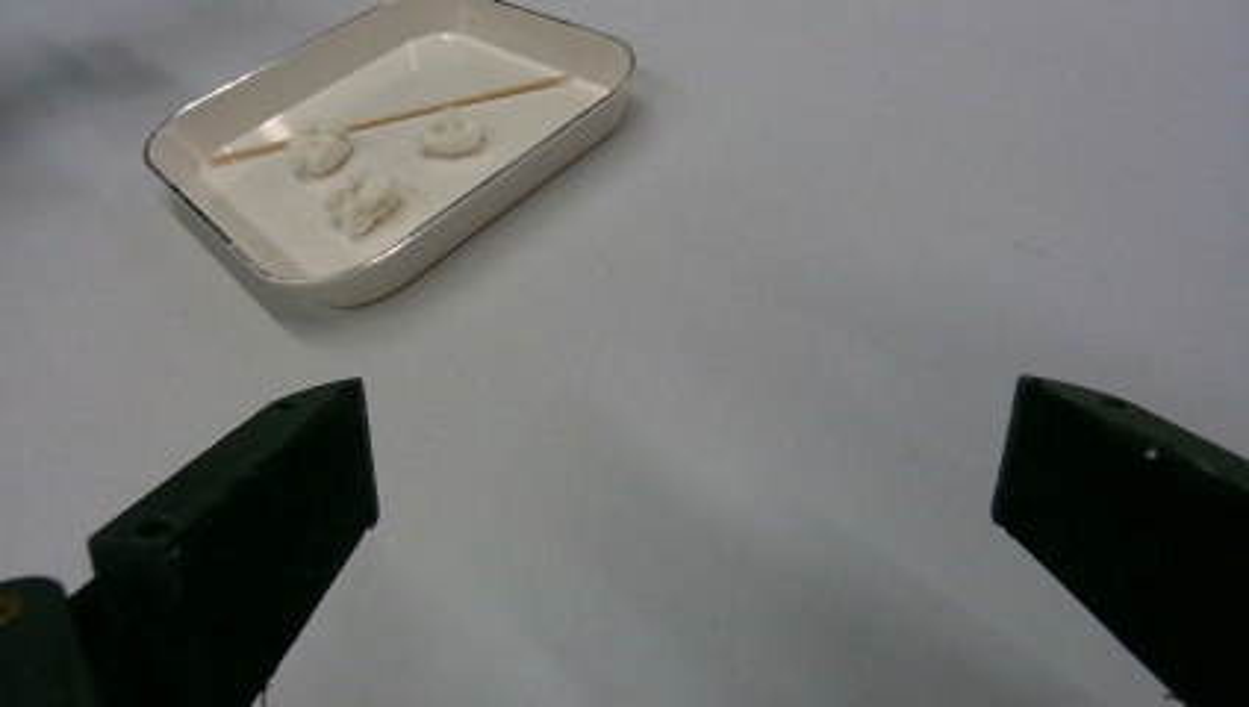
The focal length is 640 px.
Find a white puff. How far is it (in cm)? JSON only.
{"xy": [319, 145], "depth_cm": 23.3}
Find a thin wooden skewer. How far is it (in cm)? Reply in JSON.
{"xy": [228, 154], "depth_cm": 25.9}
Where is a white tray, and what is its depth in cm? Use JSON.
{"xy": [422, 51], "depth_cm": 29.3}
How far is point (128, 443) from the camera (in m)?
0.174
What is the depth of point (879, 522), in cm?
13.1
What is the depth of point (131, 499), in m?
0.162
